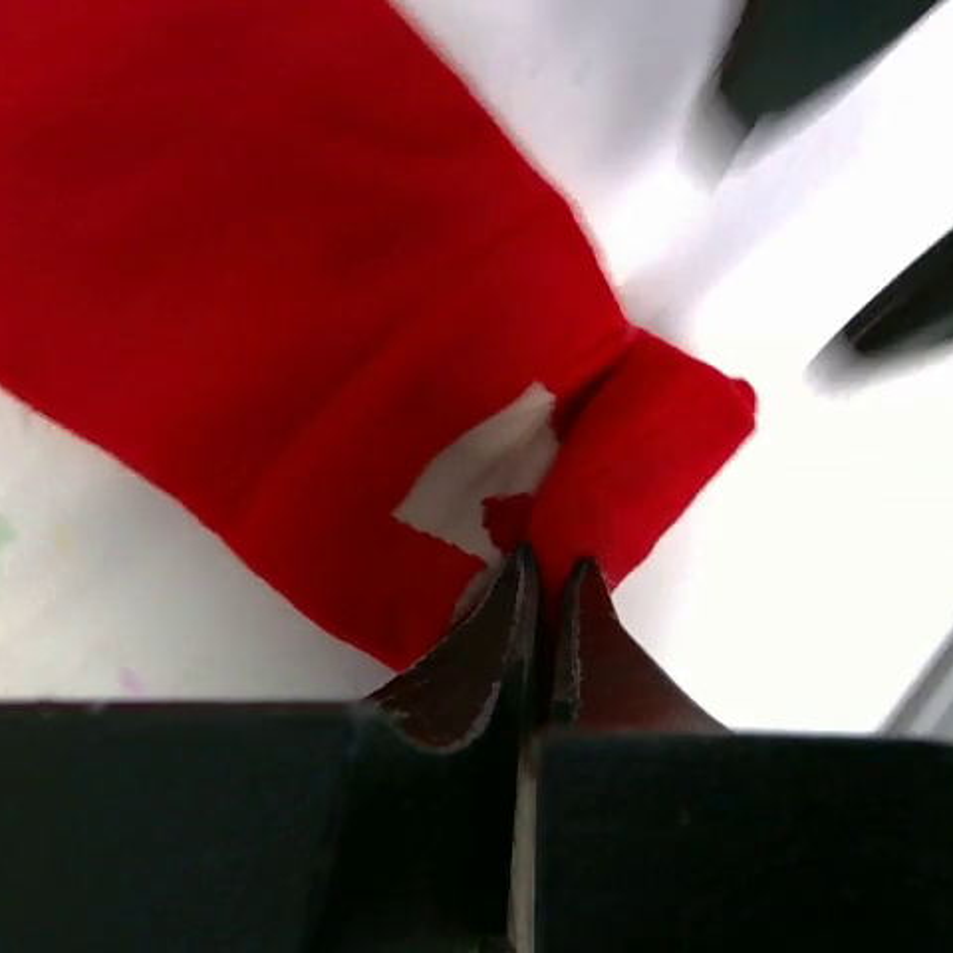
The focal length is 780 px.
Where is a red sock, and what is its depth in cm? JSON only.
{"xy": [263, 257], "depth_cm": 12.4}
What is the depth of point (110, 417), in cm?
11.7
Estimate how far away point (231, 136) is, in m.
0.117
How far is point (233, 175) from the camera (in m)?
0.119
